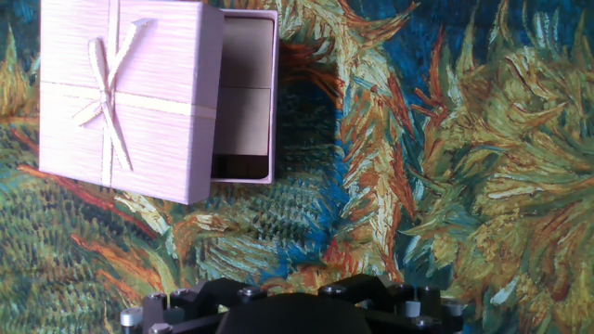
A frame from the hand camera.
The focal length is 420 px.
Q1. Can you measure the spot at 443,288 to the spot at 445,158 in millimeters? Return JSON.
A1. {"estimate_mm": 131}

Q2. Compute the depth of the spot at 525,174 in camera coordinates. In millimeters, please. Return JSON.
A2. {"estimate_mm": 426}

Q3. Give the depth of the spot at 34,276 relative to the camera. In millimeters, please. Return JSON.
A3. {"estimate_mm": 415}

